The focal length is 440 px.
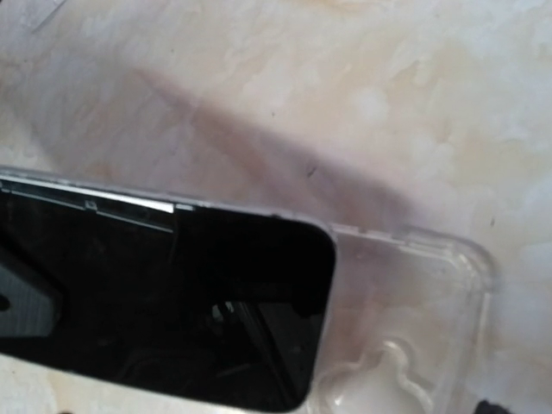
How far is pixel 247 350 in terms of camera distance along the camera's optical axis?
5.25 inches

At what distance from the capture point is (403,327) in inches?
5.77

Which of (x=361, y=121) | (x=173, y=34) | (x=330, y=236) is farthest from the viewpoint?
(x=173, y=34)

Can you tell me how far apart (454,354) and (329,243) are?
59mm

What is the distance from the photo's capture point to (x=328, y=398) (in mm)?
151

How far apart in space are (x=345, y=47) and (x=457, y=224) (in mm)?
95

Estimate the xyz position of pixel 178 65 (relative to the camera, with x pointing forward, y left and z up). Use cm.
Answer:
(24.0, 5.3, 8.0)

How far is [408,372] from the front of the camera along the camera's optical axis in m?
0.141

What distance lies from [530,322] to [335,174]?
0.298 feet

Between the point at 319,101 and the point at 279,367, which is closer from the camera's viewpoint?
the point at 279,367

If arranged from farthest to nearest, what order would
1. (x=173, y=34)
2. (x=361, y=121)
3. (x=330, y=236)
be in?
1. (x=173, y=34)
2. (x=361, y=121)
3. (x=330, y=236)

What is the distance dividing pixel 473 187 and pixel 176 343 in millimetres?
115

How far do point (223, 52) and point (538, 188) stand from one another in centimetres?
16.5

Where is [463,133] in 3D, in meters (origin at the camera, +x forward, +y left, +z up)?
(0.156, -0.072, 0.028)

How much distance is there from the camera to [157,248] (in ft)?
0.426

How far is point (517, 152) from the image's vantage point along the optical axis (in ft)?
0.473

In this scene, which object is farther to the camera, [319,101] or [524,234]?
[319,101]

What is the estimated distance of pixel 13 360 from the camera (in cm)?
24.0

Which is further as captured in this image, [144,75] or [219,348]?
[144,75]

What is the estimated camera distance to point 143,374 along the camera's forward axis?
0.138 m

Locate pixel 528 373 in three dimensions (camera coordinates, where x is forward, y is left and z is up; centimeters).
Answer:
(12.4, -8.2, -5.3)

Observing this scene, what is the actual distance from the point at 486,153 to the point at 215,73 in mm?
140

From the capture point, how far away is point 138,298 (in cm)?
13.3
